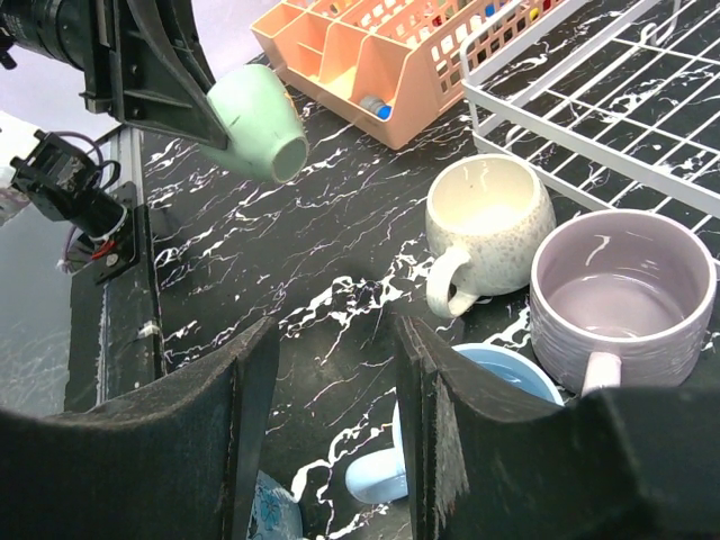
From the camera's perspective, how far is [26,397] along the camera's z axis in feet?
1.699

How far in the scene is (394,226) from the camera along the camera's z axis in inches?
17.50

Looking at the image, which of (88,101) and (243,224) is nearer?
(88,101)

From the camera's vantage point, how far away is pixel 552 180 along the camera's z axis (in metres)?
0.335

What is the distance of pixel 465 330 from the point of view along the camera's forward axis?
1.164 feet

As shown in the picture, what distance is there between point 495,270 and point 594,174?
16.0 cm

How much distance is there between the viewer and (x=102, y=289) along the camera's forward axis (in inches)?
22.84

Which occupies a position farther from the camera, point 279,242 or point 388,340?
point 279,242

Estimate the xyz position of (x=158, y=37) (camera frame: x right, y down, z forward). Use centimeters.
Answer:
(-13.6, -15.9, 29.5)

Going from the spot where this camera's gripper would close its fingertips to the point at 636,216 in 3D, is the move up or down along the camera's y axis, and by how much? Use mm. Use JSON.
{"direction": "up", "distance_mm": 51}

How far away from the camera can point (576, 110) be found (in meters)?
0.438

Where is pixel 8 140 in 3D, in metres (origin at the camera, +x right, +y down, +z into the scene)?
(-0.406, -0.155, 0.504)

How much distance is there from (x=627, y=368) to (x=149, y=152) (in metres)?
0.766

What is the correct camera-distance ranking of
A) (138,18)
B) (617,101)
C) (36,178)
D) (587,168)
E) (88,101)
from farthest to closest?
1. (36,178)
2. (617,101)
3. (587,168)
4. (88,101)
5. (138,18)

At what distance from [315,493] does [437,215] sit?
0.737 ft

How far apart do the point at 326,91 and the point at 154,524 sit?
0.568 m

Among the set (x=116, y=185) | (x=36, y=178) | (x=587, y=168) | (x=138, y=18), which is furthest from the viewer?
(x=116, y=185)

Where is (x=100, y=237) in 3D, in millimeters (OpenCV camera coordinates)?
(-365, -51, 616)

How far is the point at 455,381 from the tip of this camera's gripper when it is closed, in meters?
0.068

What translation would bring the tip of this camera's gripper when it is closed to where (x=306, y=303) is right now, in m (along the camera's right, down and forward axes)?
(-0.045, 0.011, 0.283)

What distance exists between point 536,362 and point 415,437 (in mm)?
239

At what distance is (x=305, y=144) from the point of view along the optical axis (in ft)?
1.148

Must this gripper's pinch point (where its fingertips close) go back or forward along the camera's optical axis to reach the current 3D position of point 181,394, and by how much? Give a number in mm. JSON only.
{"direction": "back", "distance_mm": 70}

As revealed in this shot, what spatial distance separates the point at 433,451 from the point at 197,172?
0.644 meters

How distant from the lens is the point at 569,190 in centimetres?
32.5

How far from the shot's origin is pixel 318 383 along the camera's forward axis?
0.379 metres

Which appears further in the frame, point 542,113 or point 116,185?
point 116,185
